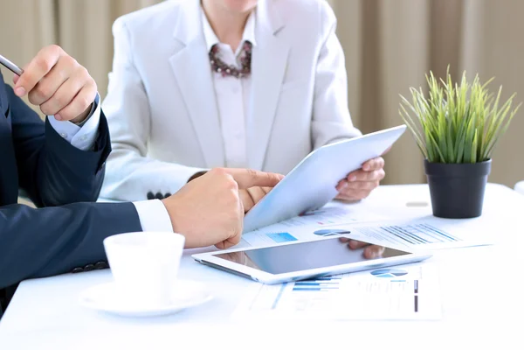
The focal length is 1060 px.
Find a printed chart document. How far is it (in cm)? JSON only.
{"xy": [368, 230], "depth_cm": 132.3}
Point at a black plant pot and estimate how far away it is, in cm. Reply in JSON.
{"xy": [457, 188], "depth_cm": 141.3}
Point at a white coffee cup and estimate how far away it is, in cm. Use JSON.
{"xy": [145, 265], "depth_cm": 96.8}
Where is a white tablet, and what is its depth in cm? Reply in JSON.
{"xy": [302, 260], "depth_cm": 113.0}
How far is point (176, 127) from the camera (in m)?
1.929
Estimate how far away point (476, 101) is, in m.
1.427
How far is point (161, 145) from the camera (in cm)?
196.2
